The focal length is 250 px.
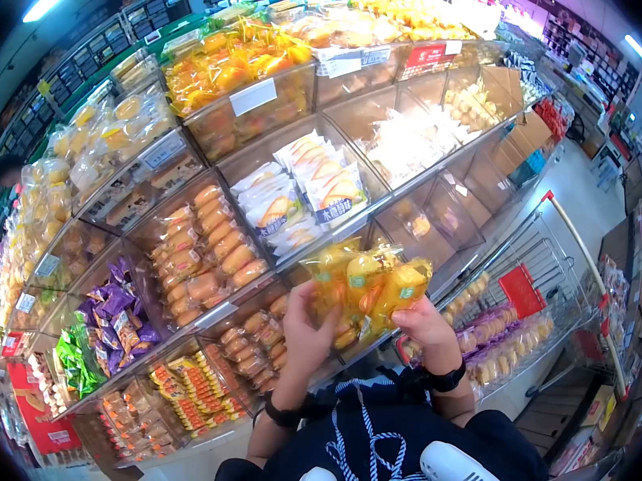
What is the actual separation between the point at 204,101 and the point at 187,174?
0.20 meters

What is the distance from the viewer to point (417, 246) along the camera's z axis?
91.2cm

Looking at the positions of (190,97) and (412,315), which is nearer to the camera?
(412,315)

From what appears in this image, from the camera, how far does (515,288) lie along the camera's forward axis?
80.8 centimetres

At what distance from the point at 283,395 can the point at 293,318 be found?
115 millimetres

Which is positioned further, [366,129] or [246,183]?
[366,129]

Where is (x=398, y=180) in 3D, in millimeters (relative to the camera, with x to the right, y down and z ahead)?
(200, -158, 609)

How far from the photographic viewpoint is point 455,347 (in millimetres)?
277

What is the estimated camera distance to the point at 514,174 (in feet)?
3.13

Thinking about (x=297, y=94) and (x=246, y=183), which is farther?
(x=246, y=183)

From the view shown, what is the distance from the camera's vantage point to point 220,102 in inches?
15.32

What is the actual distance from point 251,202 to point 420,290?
41.4 cm

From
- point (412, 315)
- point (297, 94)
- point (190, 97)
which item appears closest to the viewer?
point (412, 315)

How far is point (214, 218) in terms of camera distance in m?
0.52

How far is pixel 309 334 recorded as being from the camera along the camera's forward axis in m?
0.27

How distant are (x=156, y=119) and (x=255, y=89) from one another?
0.648 feet

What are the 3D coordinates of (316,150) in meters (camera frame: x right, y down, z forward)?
(-0.011, -0.230, 0.604)

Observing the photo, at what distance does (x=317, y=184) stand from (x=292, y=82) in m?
0.24

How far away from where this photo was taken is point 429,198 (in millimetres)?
892

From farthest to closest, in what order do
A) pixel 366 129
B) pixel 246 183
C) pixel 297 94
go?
pixel 366 129
pixel 246 183
pixel 297 94

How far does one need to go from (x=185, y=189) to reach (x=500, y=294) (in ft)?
4.22

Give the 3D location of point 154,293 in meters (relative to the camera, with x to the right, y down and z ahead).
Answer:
(-0.421, 0.133, 0.512)

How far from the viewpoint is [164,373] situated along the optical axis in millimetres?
602
